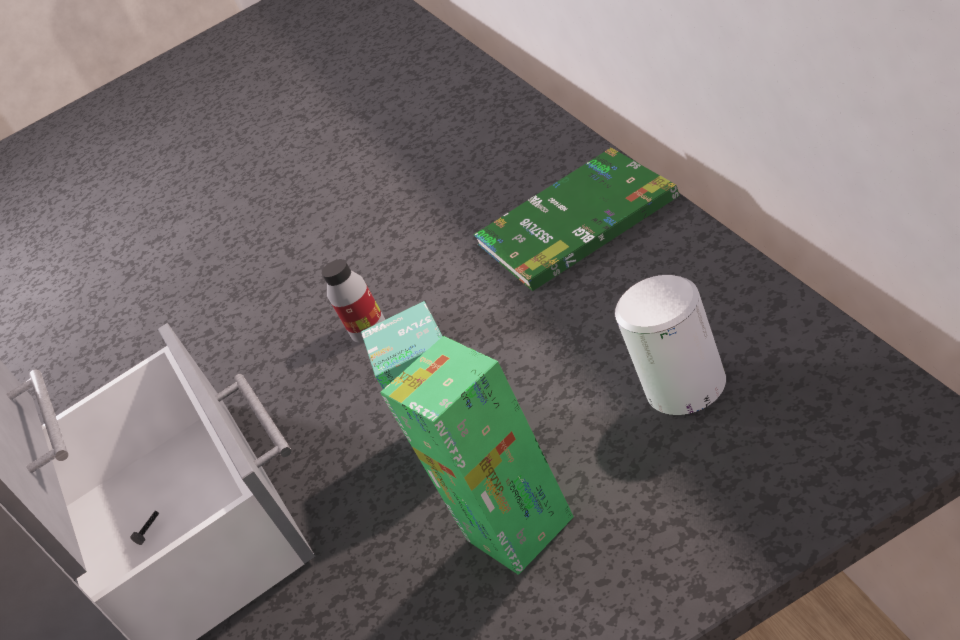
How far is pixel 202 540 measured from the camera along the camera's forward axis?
38.40 inches

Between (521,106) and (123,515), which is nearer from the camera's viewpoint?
(123,515)

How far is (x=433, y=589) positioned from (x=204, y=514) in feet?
0.976

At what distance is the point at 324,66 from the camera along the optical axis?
1939 mm

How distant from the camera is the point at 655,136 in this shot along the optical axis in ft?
4.675

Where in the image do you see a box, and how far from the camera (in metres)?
[479, 452], 0.873 metres

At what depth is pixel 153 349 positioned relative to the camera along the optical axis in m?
1.437

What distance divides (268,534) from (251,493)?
0.156ft

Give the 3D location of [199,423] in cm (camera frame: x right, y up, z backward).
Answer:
(-31.4, -11.6, -126.3)

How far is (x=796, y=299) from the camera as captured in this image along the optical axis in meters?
1.071

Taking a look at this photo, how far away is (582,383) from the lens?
1.092m

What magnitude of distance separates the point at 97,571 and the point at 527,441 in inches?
19.91

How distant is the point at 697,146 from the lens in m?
1.313

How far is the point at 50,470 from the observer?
1042 millimetres

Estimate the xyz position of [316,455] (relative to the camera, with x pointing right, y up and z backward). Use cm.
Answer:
(-16.8, -13.9, -115.8)

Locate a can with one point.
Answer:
(671, 344)

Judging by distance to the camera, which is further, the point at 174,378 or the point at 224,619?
the point at 174,378

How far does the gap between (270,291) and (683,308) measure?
0.658 m

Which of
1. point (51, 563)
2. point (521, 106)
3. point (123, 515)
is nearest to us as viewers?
point (51, 563)
